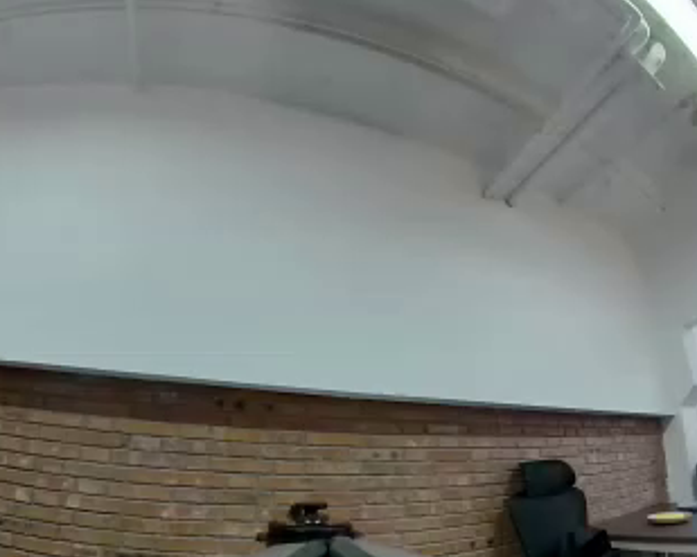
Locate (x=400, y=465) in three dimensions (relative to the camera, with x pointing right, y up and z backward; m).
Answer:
(0.223, -0.748, -1.240)

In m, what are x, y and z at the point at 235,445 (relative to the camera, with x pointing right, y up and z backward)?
(-0.413, -0.588, -1.091)

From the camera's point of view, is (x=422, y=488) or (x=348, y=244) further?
(x=348, y=244)

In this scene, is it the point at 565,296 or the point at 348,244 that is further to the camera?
the point at 565,296

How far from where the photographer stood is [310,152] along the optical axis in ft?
6.110

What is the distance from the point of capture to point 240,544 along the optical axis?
89.6 cm

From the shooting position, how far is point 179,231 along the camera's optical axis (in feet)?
4.397

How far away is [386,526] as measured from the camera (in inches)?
42.66

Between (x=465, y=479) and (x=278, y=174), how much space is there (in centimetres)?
167.3

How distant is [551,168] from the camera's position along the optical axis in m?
2.059

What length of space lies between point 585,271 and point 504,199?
798 millimetres

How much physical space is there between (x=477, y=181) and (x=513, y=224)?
14.46 inches

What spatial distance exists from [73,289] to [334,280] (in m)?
1.023

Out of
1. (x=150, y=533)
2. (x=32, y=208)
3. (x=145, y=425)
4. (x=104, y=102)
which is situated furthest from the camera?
(x=104, y=102)

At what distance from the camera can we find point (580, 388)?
5.456 ft

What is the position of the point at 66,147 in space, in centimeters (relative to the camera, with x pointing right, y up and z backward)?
(-133.8, 72.7, -141.0)

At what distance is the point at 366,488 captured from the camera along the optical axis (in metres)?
1.147

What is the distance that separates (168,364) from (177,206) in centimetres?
70.8

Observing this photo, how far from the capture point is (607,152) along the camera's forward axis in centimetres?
226.2

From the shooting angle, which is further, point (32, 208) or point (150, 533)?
point (32, 208)

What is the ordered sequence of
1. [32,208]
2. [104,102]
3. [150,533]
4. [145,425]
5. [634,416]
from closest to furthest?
[150,533] → [145,425] → [32,208] → [104,102] → [634,416]

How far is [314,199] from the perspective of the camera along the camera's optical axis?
5.495 ft

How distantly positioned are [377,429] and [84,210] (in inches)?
60.75
